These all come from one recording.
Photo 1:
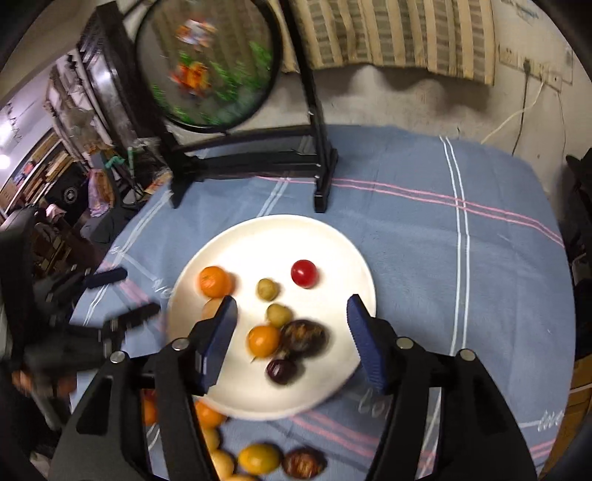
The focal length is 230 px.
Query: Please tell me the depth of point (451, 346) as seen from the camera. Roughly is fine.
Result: 176 millimeters.
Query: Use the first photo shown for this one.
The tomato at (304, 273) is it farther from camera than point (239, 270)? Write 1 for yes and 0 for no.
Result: 0
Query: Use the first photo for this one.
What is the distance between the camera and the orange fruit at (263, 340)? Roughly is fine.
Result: 208 millimeters.
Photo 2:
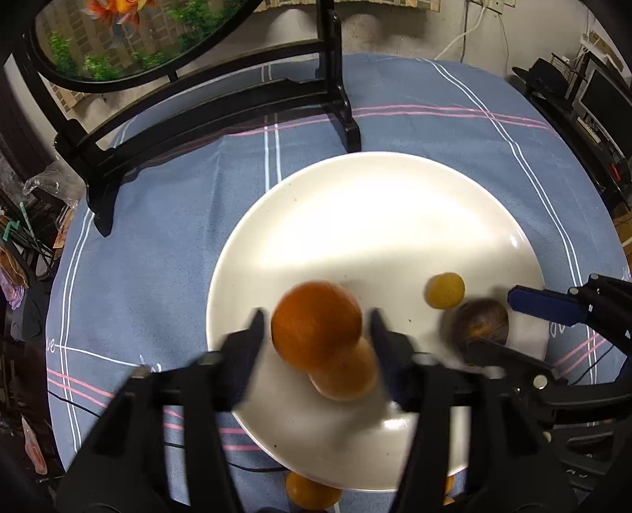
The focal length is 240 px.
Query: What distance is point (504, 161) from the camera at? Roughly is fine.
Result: 210 millimeters.
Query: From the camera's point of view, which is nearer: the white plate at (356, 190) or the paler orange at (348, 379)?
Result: The paler orange.
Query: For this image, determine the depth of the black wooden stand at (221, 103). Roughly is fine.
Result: 227 millimeters.
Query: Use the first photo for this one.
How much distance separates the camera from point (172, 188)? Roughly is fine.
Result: 455 millimeters.
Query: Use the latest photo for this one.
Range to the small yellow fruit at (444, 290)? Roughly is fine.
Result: 147 millimeters.
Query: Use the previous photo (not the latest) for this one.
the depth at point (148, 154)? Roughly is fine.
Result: 1276 millimeters.
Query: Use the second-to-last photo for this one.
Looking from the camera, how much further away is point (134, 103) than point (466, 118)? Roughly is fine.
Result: 368 millimeters.
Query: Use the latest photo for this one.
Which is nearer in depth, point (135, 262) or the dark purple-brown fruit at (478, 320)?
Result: The dark purple-brown fruit at (478, 320).
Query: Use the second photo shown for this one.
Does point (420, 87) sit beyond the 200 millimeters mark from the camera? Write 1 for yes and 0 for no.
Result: 1
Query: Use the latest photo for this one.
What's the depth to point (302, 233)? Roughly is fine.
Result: 190 millimeters.
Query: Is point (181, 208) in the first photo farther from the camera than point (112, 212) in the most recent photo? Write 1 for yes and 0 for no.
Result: 1
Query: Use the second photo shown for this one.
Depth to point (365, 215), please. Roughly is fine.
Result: 194 millimeters.
